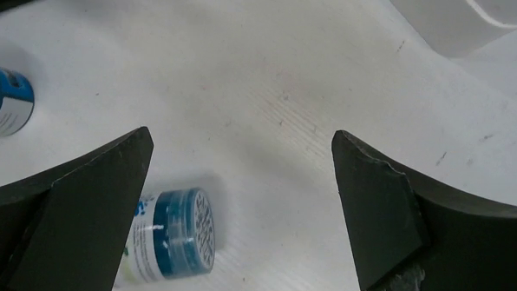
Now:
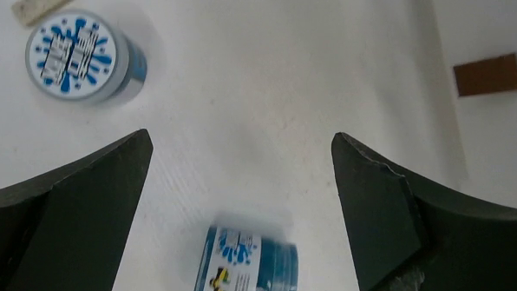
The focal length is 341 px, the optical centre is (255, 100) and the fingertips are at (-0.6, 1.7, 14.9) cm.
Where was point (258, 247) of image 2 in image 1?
[155, 198]
